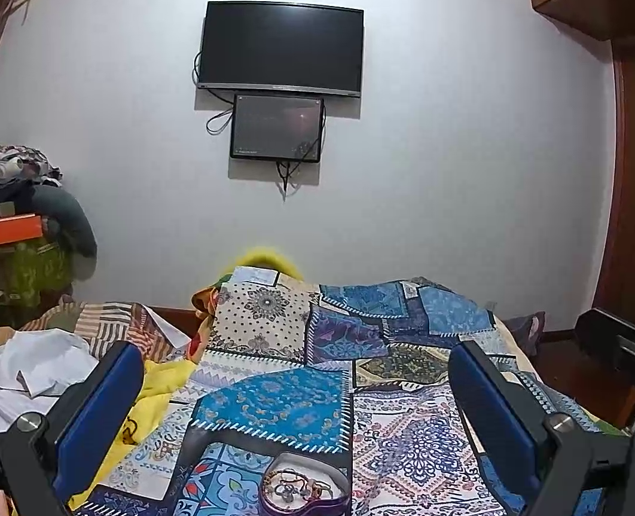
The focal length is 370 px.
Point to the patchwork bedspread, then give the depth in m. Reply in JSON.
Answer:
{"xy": [409, 447], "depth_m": 0.406}

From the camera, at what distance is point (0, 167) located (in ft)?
3.79

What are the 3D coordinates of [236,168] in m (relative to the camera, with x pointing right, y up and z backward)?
(-0.366, 0.404, -1.608)

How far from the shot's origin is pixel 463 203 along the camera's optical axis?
174.9 cm

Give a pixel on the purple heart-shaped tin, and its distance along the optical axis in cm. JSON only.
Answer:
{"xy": [304, 492], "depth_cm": 34.3}

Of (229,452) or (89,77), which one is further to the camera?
(89,77)

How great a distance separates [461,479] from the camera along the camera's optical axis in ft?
1.12

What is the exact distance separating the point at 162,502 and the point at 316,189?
1.47 meters

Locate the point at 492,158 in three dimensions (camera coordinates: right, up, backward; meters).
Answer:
(0.913, 0.501, -1.704)

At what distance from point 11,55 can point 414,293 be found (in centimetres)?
238.0

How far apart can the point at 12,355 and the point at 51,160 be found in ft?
4.23

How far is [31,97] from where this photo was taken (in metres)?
1.38

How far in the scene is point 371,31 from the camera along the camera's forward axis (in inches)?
59.14

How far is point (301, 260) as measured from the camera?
5.733 feet

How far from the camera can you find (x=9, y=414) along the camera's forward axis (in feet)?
1.59

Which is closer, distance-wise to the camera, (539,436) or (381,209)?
(539,436)

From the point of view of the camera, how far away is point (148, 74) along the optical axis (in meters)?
1.45

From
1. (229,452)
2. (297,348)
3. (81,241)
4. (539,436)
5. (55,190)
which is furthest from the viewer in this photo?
(81,241)

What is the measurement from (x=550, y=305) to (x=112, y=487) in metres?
2.37
